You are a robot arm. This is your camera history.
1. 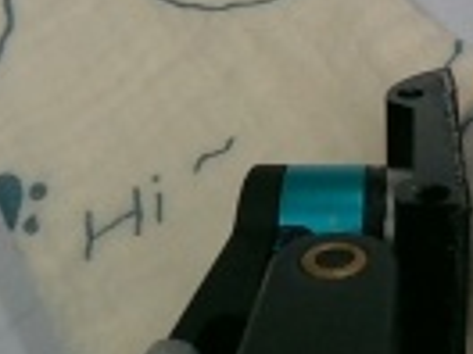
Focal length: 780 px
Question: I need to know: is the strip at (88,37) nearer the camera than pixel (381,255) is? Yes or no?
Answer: no

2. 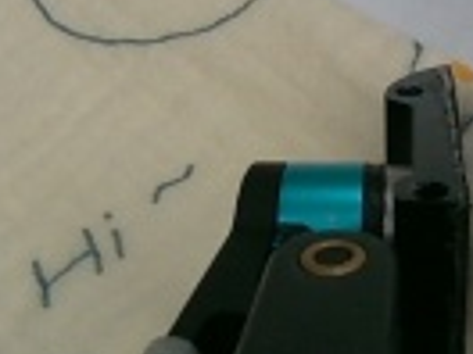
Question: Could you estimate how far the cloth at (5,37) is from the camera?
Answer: about 142 millimeters

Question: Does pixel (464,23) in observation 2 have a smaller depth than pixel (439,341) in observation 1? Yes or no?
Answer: no

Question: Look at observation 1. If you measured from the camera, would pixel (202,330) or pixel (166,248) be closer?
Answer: pixel (202,330)

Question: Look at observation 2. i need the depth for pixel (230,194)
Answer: about 112 millimeters

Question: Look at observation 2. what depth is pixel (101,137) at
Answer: about 126 millimeters

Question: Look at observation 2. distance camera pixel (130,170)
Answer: about 122 millimeters

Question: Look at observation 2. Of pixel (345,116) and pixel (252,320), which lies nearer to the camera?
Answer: pixel (252,320)

